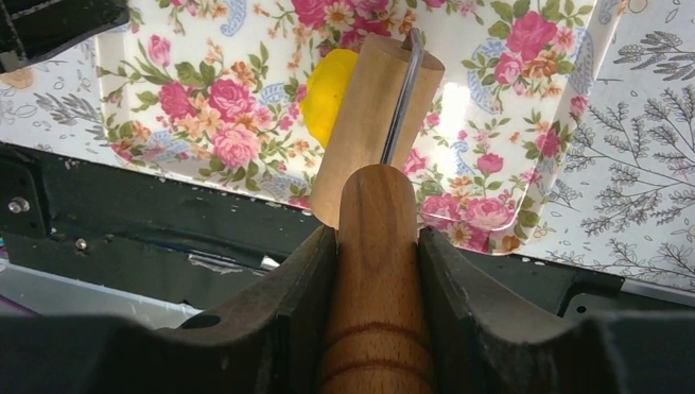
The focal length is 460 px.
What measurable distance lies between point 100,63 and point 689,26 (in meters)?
0.356

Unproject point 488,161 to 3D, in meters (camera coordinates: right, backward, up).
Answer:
(0.089, -0.281, 0.022)

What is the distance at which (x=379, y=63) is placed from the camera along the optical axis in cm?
19.7

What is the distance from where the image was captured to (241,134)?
314mm

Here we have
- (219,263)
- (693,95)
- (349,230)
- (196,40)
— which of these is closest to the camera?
(349,230)

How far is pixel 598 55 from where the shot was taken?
0.763 feet

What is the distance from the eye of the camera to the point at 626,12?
23.0 cm

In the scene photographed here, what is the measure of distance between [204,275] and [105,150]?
12.2cm

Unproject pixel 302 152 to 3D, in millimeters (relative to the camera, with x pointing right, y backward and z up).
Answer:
(-29, -309, 30)

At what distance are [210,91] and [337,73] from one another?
0.368 feet

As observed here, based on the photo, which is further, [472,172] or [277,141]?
[277,141]

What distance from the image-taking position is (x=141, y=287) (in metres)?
0.409

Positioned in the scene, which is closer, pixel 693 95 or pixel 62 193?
pixel 693 95

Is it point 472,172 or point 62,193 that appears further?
point 62,193

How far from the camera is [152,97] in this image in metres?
0.318

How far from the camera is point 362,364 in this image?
0.097m

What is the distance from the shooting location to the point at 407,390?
0.309ft

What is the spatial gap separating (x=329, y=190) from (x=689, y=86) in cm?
20.6

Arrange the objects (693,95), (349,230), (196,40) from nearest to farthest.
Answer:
(349,230) < (693,95) < (196,40)

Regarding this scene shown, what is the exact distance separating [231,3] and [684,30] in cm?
25.3

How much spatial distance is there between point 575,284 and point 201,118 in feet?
0.925

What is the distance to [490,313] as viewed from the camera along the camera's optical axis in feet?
0.256

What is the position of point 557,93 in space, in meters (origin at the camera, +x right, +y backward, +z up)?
(0.121, -0.253, 0.059)
